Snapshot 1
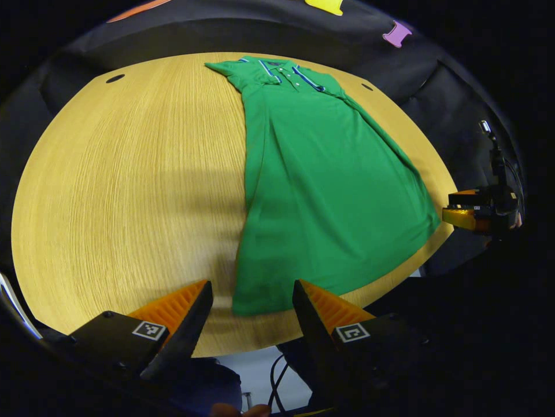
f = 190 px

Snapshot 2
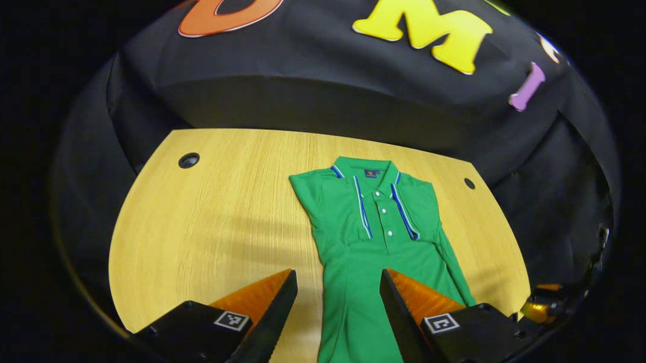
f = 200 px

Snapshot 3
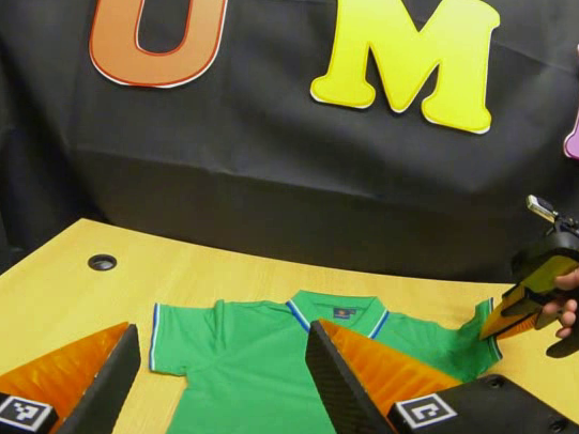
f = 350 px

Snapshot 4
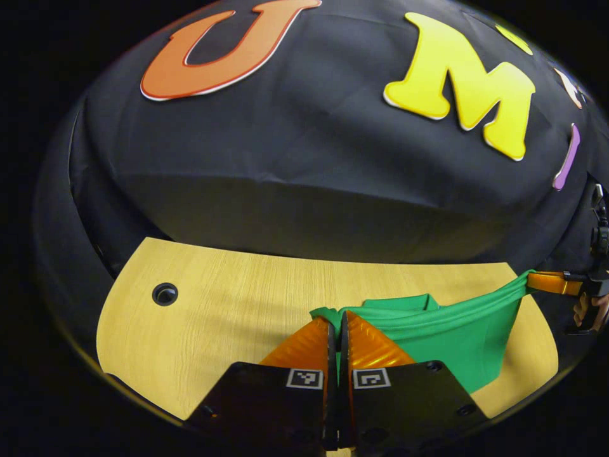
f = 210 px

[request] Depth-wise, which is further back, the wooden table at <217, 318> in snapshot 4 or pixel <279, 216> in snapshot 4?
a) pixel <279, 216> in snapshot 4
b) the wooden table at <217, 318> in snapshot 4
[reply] a
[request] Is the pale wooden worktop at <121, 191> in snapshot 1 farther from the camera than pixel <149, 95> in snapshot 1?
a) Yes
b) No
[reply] b
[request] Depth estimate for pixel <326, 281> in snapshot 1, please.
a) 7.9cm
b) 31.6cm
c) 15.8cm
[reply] c
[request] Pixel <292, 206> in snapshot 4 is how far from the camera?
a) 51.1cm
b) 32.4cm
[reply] b
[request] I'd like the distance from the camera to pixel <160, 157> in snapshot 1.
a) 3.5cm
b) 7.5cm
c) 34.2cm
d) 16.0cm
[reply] d
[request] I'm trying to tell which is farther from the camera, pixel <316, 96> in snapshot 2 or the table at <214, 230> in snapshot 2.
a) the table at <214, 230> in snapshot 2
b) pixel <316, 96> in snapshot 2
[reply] b
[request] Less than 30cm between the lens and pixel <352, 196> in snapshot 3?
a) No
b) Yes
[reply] a
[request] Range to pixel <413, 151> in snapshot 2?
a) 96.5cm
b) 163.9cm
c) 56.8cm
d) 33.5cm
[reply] c
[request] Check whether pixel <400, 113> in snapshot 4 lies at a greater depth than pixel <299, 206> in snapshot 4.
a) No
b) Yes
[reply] a
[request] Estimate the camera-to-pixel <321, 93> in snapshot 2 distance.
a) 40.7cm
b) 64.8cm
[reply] a
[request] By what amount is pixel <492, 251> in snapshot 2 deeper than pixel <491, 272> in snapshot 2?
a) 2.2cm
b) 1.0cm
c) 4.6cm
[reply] c
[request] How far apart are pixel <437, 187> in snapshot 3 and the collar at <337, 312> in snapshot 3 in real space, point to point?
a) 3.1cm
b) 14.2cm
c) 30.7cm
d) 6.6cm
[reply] c
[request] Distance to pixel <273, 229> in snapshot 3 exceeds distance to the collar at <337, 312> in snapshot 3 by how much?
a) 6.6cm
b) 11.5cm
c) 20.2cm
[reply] b
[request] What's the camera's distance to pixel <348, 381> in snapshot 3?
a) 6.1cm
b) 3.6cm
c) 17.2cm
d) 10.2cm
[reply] d
